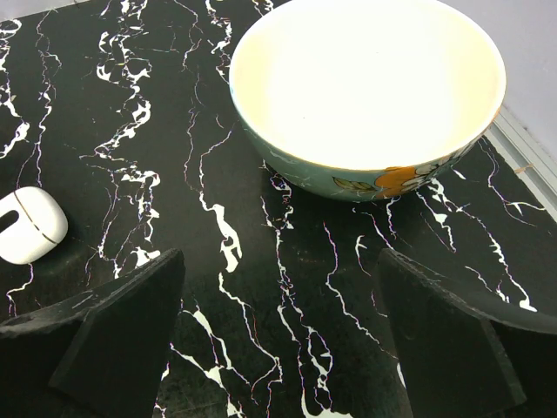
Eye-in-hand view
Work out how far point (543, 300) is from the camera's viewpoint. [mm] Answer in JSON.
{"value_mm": 198}
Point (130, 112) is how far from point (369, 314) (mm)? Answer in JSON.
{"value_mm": 253}
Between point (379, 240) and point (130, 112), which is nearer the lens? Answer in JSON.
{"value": "point (379, 240)"}
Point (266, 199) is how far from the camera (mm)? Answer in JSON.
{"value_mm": 243}
